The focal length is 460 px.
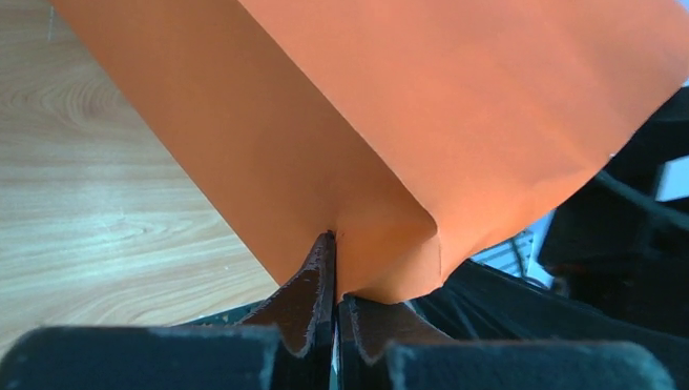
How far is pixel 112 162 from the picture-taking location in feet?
0.95

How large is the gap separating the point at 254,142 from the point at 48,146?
0.628 ft

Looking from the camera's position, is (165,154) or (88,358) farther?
(165,154)

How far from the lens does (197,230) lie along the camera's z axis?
345mm

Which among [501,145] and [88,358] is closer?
[88,358]

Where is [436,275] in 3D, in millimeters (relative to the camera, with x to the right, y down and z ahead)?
(21, 18, 102)

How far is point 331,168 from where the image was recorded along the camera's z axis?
12.0 cm

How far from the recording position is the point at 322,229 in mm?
135

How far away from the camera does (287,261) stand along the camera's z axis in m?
0.15

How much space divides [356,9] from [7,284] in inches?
10.46

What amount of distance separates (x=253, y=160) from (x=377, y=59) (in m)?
0.05

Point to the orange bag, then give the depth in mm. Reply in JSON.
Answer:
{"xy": [391, 90], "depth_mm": 114}

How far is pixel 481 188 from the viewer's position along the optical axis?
4.33 inches

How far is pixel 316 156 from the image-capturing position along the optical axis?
12.1 centimetres

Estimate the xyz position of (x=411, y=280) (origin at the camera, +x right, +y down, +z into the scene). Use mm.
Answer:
(15, 19, 100)

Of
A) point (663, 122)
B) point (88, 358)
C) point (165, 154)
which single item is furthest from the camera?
point (165, 154)

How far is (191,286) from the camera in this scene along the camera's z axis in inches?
13.85

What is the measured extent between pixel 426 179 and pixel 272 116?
4.8cm
